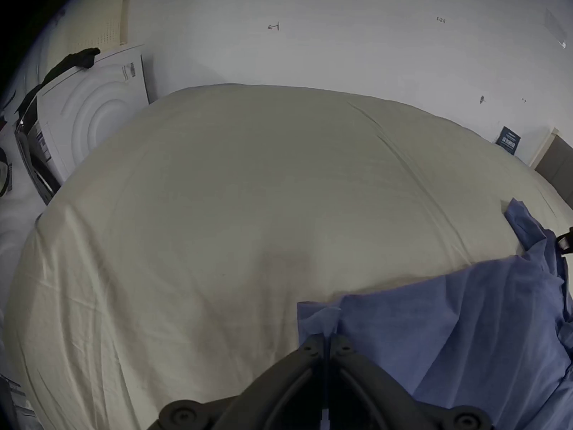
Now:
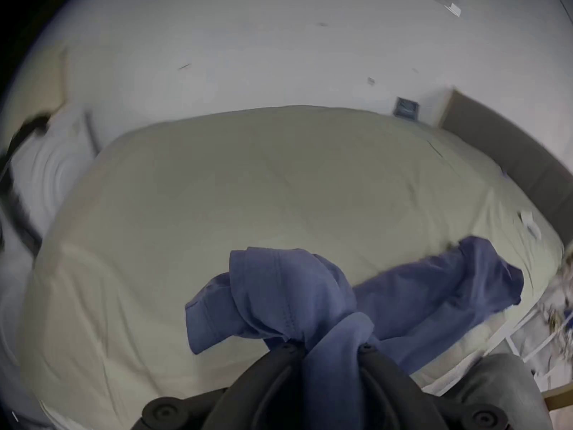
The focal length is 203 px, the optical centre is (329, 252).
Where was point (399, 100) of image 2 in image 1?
[504, 130]
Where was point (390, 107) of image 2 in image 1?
[495, 134]
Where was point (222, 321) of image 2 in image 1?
moved
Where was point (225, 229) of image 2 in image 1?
[365, 291]
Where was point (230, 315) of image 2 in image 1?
moved
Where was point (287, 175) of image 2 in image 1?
[442, 200]
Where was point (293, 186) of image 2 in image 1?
[457, 224]
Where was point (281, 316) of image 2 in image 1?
moved
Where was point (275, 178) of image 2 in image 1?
[429, 201]
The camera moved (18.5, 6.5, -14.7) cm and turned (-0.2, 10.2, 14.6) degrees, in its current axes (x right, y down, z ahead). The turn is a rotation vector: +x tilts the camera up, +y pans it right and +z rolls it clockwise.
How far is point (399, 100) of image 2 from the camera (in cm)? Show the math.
In image 1: (504, 130)
Lens distortion: too large to triangulate
Estimated depth ≈ 99.2 cm
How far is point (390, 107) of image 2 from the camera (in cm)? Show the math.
In image 1: (495, 134)
Lens distortion: too large to triangulate
Estimated depth ≈ 102.2 cm
